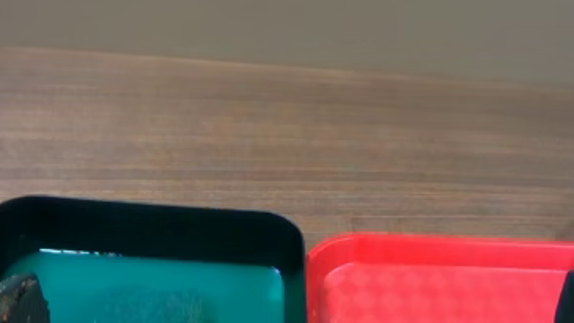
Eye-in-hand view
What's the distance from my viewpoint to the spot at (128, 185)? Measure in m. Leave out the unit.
0.397
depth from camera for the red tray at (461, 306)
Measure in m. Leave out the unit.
0.325
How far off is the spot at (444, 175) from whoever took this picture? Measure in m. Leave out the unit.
0.450
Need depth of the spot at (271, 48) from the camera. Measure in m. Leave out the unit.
0.600
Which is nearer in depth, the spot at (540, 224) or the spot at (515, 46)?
spot at (540, 224)
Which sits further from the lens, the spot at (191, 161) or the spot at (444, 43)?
spot at (444, 43)
